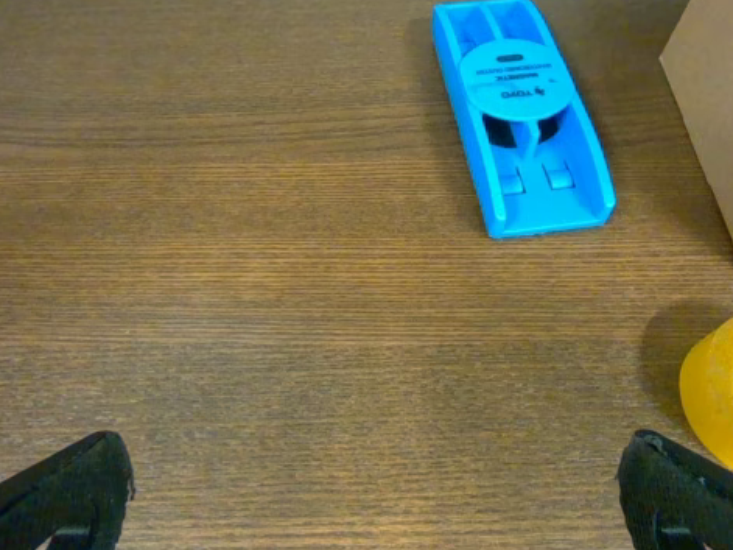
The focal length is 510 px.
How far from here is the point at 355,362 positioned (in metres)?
0.20

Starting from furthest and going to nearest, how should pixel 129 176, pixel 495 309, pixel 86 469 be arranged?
pixel 129 176, pixel 495 309, pixel 86 469

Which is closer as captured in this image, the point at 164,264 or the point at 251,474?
the point at 251,474

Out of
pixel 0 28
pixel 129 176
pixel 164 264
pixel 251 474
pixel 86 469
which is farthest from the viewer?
pixel 0 28

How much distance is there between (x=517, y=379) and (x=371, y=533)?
0.251 ft

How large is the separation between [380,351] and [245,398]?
0.06 m

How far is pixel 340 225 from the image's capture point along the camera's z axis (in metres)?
0.23

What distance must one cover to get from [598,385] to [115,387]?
0.610 feet

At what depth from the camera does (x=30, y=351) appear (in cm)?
20.9

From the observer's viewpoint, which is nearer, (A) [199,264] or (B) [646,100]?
(A) [199,264]

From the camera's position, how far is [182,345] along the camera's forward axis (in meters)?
0.21

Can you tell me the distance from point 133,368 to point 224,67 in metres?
0.18

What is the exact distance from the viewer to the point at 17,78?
0.29 m

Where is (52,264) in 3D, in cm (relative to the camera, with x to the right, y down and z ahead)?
(-14.1, -0.5, 22.9)

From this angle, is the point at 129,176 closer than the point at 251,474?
No

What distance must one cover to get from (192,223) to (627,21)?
0.27 meters

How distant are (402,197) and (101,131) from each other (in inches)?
6.44

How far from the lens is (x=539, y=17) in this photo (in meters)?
0.25

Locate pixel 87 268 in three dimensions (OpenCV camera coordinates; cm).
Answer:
(-12.4, -0.3, 22.7)

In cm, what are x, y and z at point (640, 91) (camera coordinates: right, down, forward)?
(14.4, -9.6, 25.9)

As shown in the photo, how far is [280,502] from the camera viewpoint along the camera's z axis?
0.575 ft

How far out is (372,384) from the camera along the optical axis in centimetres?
19.3

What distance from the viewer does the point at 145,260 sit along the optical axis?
0.23m
